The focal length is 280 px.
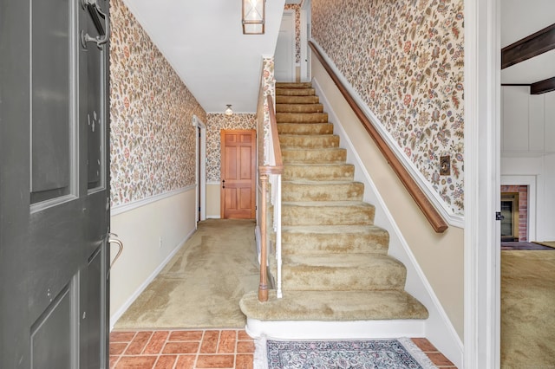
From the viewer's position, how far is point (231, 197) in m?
6.39

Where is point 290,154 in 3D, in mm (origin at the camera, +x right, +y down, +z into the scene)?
(144, -342, 3234)

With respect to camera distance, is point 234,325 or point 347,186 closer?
point 234,325

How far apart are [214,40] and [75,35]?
234 cm

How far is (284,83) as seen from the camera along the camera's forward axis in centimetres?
500

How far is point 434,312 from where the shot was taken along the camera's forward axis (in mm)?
1739

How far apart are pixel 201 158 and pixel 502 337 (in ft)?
18.5

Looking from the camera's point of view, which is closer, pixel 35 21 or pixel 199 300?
pixel 35 21

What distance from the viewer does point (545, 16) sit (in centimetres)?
248

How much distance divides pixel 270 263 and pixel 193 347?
76cm

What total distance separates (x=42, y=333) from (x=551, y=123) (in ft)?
20.0

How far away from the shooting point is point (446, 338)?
163cm

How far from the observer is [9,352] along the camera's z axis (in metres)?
0.44

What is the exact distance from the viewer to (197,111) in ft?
17.4

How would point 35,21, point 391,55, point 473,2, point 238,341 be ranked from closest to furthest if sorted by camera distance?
point 35,21, point 473,2, point 238,341, point 391,55

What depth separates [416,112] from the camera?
194 cm

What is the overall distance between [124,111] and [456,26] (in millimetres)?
2290

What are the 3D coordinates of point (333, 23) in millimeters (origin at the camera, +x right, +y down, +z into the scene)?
(783, -2253, 3969)

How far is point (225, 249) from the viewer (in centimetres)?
388

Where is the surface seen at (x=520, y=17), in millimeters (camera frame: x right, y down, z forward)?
(2140, -1468, 2492)

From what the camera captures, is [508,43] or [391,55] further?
[508,43]

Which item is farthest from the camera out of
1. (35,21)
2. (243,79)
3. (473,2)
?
(243,79)

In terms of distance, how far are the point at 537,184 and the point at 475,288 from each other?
4325mm
